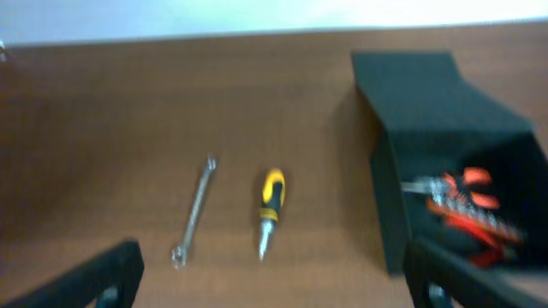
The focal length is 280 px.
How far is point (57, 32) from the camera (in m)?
0.56
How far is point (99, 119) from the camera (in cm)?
48.6
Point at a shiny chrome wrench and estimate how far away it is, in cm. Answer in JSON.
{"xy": [180, 253], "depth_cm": 37.2}
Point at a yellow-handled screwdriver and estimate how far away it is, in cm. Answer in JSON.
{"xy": [275, 183], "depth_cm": 39.1}
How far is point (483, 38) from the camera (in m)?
0.57
